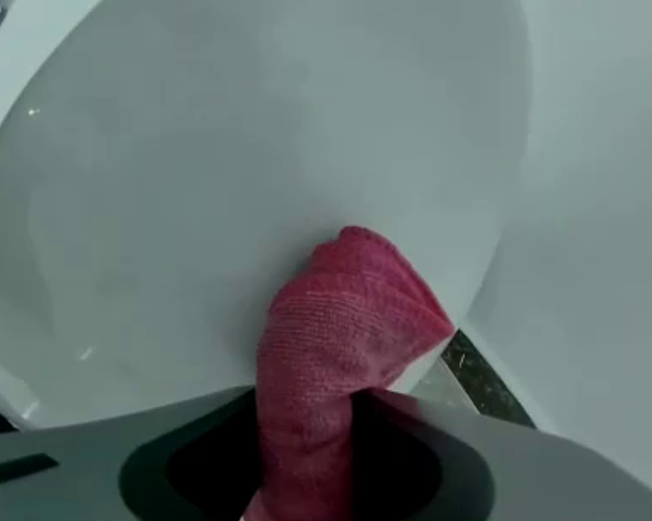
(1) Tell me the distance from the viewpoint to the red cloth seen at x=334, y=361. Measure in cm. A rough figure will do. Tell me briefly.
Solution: The camera is 7 cm from the red cloth seen at x=334, y=361.
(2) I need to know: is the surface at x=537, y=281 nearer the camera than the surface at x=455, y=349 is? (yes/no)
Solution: Yes.
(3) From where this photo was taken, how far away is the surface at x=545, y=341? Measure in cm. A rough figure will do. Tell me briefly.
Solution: 29 cm or so.
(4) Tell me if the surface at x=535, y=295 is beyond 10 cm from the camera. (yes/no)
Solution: Yes.
